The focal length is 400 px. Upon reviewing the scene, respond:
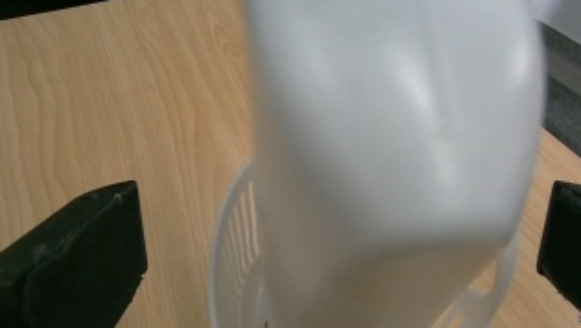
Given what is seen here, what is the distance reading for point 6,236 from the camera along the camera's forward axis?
267 millimetres

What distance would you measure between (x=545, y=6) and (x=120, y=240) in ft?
5.548

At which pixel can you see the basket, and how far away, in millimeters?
(233,253), 164 millimeters

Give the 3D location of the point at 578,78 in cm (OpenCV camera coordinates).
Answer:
(98.4, -29.4, 132.7)

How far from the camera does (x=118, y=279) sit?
76 millimetres

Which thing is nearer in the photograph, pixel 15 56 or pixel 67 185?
pixel 67 185

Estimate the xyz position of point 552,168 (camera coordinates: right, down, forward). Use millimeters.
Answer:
(203, 4, 301)

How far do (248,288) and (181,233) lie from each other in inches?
4.52

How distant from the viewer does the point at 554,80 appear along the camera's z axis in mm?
1371

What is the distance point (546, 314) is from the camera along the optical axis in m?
0.228

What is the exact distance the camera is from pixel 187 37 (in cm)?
42.0

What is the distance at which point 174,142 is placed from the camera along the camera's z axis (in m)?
0.321

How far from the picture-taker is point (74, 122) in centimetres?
33.8

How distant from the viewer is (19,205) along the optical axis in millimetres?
283

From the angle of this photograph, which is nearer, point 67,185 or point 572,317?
point 572,317

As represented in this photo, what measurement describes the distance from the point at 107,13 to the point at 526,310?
480 millimetres

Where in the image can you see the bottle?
(395, 133)

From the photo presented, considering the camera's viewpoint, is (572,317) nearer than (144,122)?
Yes
